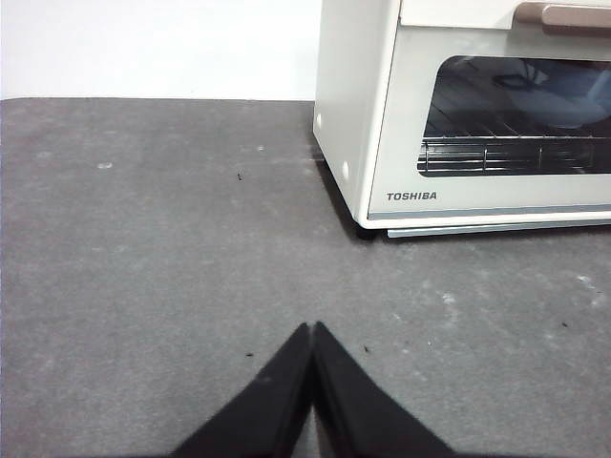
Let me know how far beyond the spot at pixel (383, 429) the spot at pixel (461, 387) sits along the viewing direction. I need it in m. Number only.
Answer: 0.191
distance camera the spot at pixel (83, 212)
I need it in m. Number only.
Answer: 0.399
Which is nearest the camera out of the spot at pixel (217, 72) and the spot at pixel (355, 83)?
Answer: spot at pixel (355, 83)
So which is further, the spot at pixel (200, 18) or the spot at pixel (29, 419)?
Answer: spot at pixel (200, 18)
